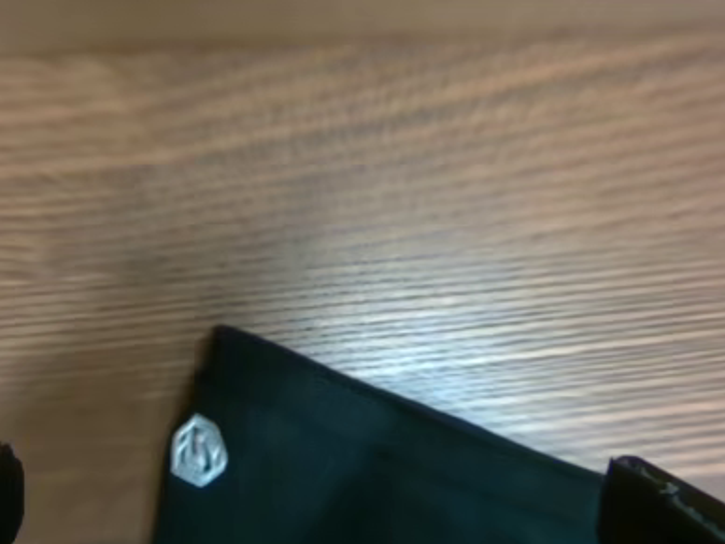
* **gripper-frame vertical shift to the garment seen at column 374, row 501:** Down 7.7 cm
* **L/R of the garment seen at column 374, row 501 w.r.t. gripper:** Right
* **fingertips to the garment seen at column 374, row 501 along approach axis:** 6.5 cm
